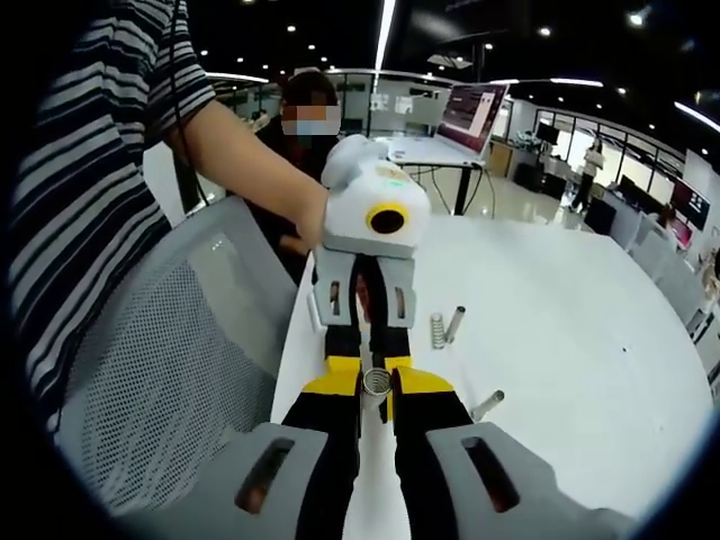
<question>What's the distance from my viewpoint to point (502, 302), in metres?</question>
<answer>0.348 m.</answer>
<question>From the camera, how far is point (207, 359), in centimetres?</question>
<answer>18.5 cm.</answer>
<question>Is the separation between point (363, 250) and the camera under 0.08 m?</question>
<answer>No.</answer>
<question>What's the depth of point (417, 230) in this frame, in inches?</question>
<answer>6.5 in.</answer>
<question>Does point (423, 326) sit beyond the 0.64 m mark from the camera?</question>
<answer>No.</answer>
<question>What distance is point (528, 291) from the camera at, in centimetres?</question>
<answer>37.0 cm.</answer>
